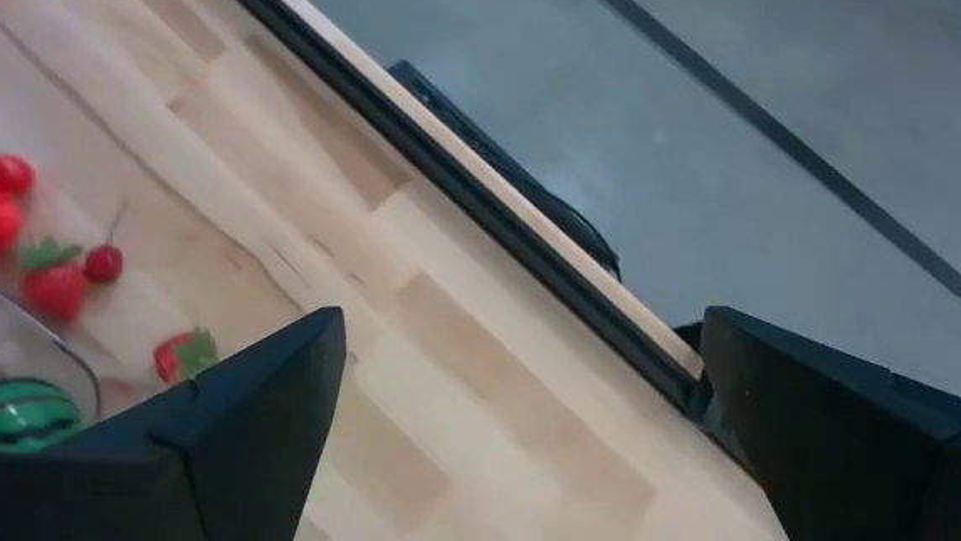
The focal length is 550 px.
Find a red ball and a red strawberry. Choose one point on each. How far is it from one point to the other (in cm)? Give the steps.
Red ball: at (105, 264), depth: about 34.0 cm
Red strawberry: at (56, 283), depth: about 32.5 cm
Gap in the image plane: about 2.2 cm
Depth gap = 34.0 - 32.5 = 1.5 cm
Straight-line distance = sqrt(gap in the image plane^2 + depth gap^2) = sqrt(2.2^2 + 1.5^2) = 2.7 cm
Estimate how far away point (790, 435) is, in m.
0.083
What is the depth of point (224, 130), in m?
0.395
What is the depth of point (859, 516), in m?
0.070
